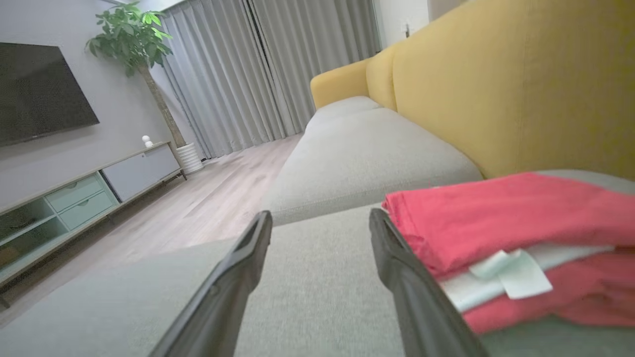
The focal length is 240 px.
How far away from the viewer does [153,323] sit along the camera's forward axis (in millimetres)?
284

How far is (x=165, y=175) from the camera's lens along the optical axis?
266.2cm

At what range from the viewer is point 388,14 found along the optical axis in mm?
2386

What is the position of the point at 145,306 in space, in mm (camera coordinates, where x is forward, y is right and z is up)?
(320, -230, -145)

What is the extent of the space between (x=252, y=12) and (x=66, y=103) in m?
2.362

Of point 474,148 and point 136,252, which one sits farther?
point 136,252

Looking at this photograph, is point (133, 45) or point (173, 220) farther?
point (133, 45)

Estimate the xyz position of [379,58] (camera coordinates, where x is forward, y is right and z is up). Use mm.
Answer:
(1779, 450, 1031)

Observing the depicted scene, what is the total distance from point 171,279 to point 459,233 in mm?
389

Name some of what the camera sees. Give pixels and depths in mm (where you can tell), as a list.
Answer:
- leafy plant [131, 34]: 2501 mm
- low cabinet [74, 198]: 1751 mm
- dark TV [39, 89]

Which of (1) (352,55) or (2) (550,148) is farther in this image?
(1) (352,55)

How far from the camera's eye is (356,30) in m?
3.128

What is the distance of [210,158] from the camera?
4.013 meters

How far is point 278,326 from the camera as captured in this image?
9.06 inches

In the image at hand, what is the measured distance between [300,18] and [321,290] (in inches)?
148.01

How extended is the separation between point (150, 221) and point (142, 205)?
0.771 meters

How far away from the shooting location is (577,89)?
389 millimetres

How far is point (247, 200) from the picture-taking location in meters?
1.725
